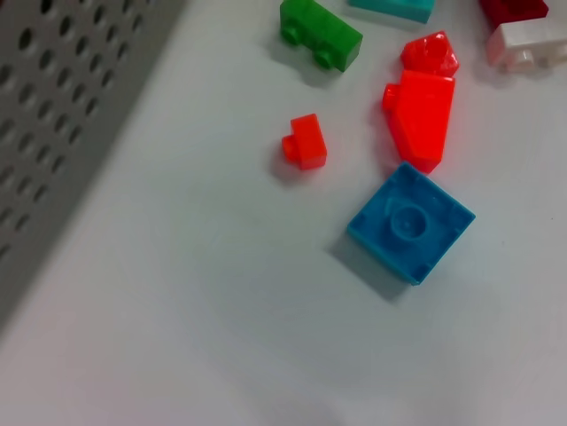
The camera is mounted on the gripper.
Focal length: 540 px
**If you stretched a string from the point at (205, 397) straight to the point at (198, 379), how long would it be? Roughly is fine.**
7 millimeters

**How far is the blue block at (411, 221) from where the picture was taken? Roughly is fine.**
190 millimeters

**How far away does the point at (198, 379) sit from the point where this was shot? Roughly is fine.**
191 millimeters

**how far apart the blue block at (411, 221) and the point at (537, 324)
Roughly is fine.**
57 millimeters

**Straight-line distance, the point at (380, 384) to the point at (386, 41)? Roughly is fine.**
130 millimeters

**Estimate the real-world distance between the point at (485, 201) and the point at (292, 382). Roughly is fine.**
96 millimeters

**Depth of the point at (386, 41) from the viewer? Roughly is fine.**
213 millimeters

